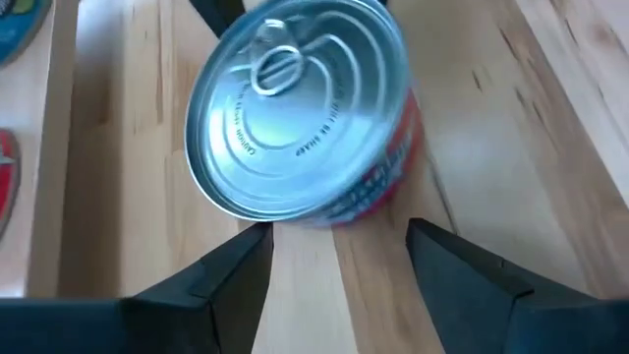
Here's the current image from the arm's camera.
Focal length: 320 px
How far from the camera would you say the tuna can located at (x=302, y=119) is, in mm?

100 mm

how much to move the arm left or right and up or down so it lines up with the tuna can located at (x=302, y=119)
I need it in mm.

left by 15 mm, up by 39 mm

